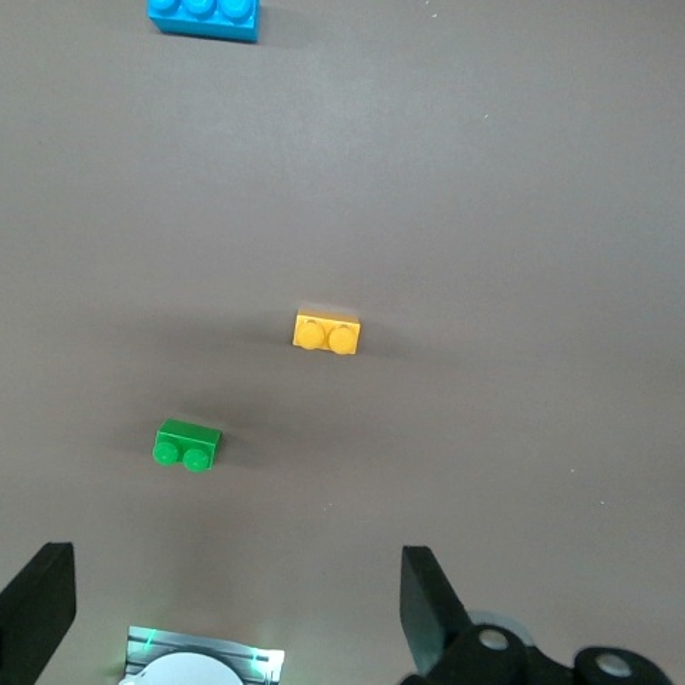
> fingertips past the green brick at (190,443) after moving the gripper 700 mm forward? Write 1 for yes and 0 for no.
1
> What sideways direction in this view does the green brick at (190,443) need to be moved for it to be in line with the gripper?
Right
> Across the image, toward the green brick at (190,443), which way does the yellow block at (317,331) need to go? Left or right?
Left
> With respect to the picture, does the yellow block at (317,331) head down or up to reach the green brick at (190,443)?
Down
